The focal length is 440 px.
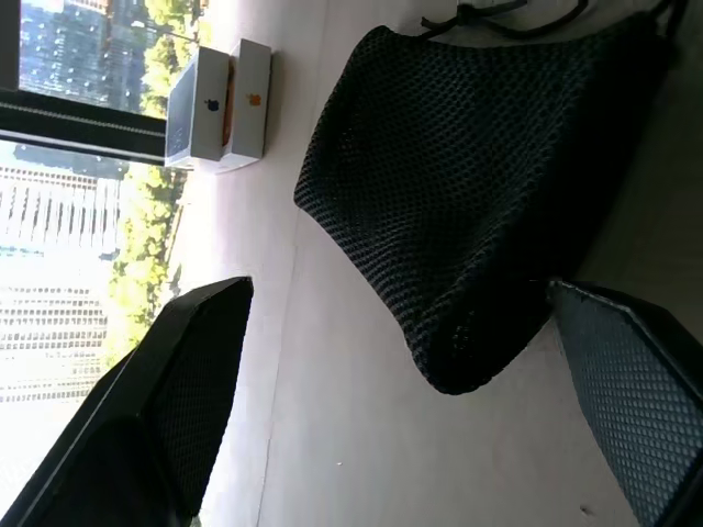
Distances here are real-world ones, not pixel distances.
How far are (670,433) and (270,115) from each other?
36.9cm

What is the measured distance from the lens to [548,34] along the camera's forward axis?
129 millimetres

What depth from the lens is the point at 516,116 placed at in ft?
0.397

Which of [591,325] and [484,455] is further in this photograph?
[484,455]

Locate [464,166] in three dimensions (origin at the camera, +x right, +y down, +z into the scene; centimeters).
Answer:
(3.6, -3.2, 13.8)

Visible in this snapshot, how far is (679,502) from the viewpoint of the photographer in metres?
0.061

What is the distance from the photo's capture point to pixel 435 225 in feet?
0.433

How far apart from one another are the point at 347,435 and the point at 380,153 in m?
0.135

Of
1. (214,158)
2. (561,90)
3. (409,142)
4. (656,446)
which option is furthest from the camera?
(214,158)

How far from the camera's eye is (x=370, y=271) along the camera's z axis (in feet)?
0.484

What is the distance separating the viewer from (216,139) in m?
0.390

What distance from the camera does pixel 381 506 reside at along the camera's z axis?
0.182 meters

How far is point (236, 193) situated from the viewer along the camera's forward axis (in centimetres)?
45.3

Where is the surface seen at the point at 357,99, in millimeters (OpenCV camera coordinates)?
(3, -76, 197)

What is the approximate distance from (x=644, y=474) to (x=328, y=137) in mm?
174

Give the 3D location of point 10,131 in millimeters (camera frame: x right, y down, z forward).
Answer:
(-580, -229, 727)

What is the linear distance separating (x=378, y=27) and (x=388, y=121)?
1.90 inches

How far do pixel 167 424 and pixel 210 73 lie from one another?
0.385 meters

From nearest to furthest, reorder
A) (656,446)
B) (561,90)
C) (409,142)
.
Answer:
(656,446) < (561,90) < (409,142)

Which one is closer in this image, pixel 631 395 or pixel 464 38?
pixel 631 395

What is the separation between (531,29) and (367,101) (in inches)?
2.95

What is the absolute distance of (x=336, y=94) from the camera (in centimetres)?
20.1
